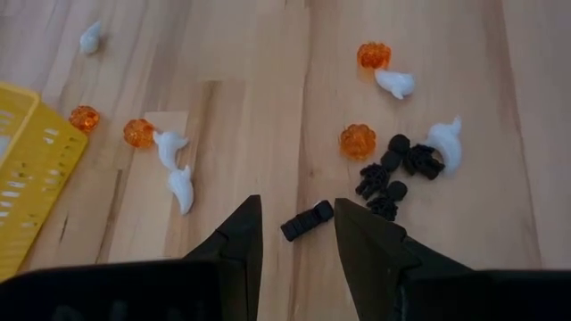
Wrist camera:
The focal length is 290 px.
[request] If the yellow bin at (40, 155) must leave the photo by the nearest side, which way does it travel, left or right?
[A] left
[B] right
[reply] A
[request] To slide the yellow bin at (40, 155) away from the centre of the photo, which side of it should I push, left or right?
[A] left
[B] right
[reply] B
